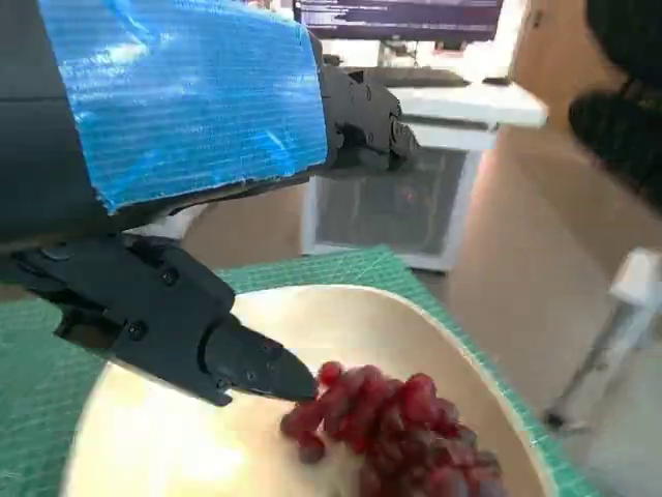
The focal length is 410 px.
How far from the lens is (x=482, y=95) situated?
119.3cm

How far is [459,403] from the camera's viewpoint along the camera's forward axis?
10.25 inches

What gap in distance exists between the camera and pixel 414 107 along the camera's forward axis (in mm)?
1142

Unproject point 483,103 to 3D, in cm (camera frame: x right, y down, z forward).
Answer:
(42.6, -40.9, 111.6)

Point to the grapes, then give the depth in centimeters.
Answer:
[388,426], 24.6 centimeters

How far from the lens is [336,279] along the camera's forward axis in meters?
0.446

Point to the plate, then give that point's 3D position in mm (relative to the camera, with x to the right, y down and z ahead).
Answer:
(156,434), at (-106, 112, 247)

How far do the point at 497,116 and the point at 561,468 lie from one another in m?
1.057

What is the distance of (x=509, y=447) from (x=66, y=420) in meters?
0.284

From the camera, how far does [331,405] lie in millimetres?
263

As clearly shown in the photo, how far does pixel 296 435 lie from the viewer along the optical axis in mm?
263

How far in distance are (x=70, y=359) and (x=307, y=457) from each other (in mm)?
207

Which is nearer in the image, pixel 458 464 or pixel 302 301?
pixel 458 464

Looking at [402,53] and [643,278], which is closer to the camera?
[643,278]

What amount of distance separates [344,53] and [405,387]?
4.371 feet

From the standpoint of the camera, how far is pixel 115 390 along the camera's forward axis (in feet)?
0.745

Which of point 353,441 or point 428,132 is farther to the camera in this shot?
point 428,132

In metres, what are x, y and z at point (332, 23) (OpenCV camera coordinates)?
(0.009, -0.676, 1.197)

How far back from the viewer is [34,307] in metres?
0.368
